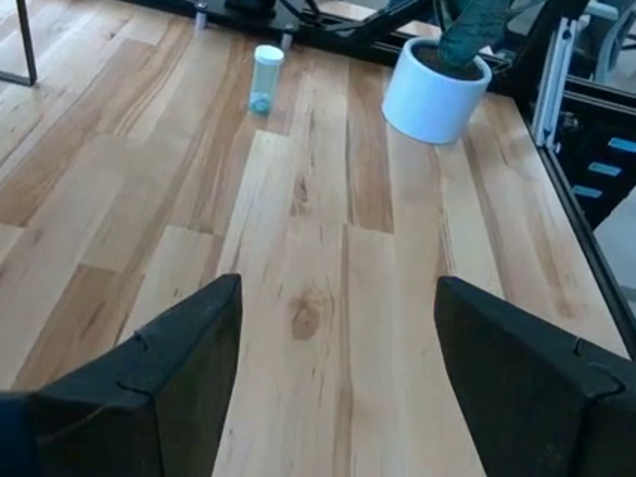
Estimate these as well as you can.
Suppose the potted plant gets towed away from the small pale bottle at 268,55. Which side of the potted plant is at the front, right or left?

right

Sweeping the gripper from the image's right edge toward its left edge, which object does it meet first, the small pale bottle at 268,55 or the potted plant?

the potted plant

